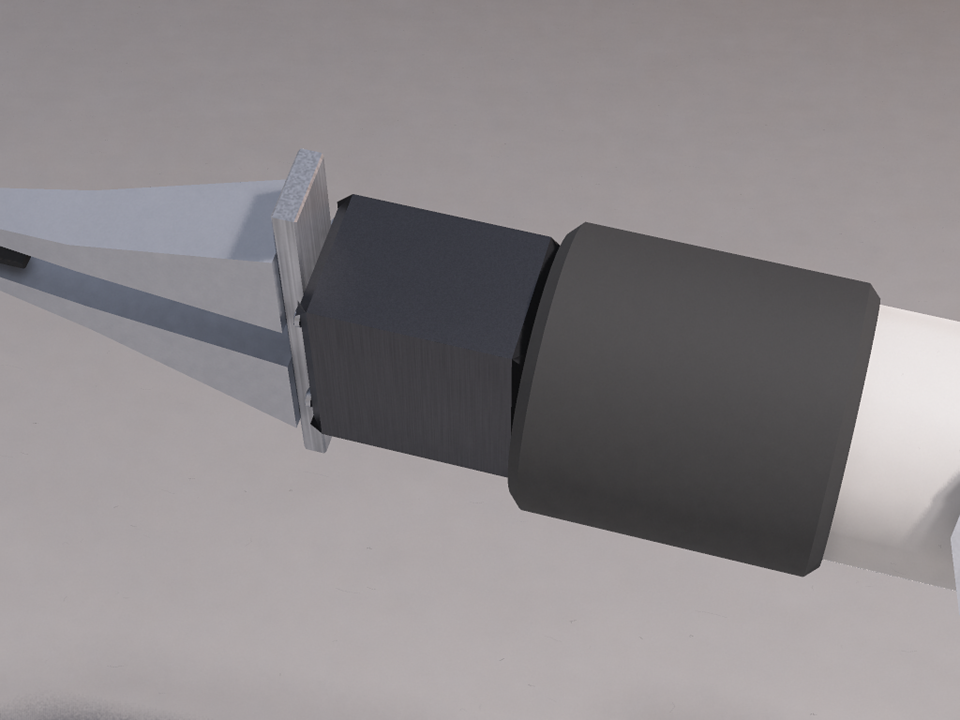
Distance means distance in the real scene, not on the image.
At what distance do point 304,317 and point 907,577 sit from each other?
14.7cm

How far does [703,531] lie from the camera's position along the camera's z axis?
460 mm

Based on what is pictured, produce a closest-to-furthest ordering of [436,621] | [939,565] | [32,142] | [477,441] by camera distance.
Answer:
[939,565] < [477,441] < [436,621] < [32,142]

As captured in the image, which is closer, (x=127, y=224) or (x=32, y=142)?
(x=127, y=224)

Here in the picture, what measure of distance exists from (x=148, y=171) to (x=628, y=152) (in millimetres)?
375

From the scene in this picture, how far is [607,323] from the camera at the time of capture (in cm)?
45.2

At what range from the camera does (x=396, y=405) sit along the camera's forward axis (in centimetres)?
48.6

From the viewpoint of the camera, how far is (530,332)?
46.2 cm

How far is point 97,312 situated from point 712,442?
158 millimetres

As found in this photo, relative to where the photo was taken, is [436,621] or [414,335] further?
[436,621]

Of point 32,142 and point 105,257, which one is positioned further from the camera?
point 32,142

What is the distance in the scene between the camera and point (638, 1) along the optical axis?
7.660ft

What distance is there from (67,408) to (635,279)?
0.631 m

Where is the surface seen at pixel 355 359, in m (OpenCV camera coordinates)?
(-0.028, 0.000, 0.474)

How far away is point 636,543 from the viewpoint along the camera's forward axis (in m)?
0.907

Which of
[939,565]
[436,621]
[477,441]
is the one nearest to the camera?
[939,565]

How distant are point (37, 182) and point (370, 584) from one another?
0.700 m

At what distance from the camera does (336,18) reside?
2156 mm

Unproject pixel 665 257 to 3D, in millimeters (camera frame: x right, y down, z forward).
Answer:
(41, -23, 465)

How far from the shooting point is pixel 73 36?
200.6 cm

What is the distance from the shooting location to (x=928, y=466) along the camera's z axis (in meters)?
0.444

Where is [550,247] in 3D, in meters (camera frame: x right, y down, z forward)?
(0.016, -0.026, 0.474)

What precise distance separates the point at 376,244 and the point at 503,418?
1.95 inches
